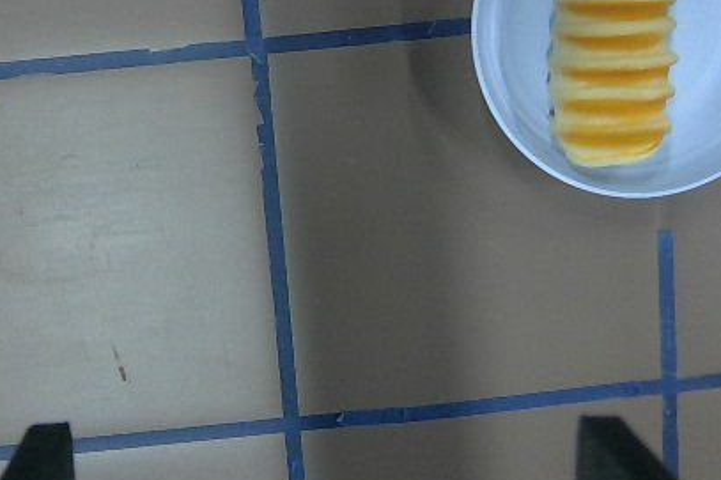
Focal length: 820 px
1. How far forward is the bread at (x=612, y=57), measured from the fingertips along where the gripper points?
300 millimetres.
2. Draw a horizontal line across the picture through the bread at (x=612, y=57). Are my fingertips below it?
Yes.
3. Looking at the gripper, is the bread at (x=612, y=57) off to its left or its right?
Right.
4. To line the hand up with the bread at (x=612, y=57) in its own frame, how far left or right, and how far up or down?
180 millimetres right, 70 millimetres up.
